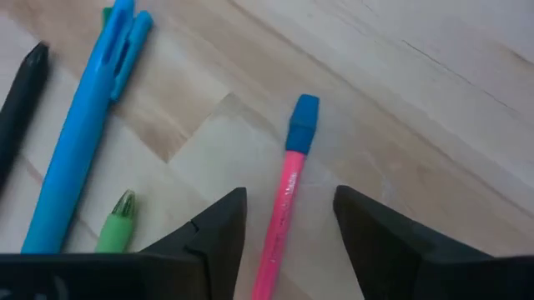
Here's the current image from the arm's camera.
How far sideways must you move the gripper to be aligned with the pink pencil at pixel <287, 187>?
0.003 meters left
